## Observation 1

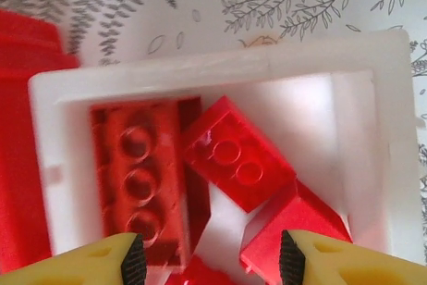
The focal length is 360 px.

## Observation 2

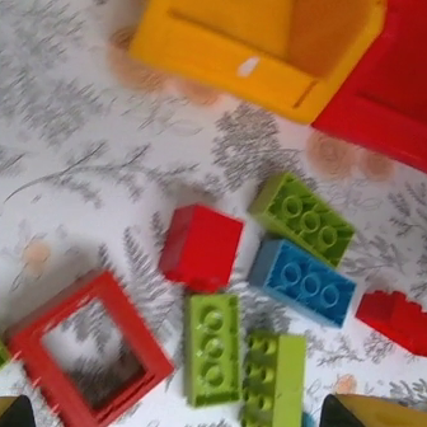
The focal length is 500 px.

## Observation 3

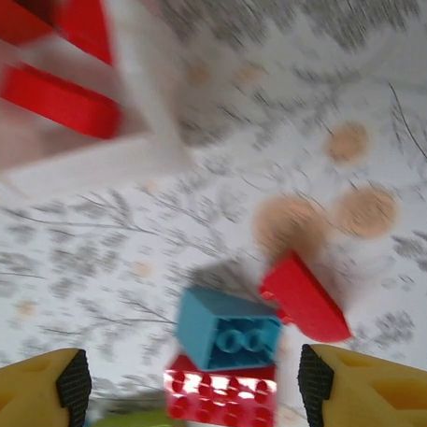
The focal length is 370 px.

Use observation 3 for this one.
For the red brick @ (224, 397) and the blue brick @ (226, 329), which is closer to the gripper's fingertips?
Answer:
blue brick
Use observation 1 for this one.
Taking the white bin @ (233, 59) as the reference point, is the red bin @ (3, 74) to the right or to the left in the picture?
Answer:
left
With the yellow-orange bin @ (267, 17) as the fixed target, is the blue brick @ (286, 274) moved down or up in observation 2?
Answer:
up
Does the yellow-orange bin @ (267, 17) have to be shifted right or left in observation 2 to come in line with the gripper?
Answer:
left
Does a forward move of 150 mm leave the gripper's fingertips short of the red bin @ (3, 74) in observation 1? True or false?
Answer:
False.
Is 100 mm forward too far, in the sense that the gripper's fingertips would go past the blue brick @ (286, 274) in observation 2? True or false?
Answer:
False.
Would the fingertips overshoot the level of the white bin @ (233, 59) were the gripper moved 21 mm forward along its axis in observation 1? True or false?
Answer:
False.
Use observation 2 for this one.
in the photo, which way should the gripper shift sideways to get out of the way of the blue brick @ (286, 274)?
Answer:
left
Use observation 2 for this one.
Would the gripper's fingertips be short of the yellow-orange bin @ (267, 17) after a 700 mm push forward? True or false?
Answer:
False.
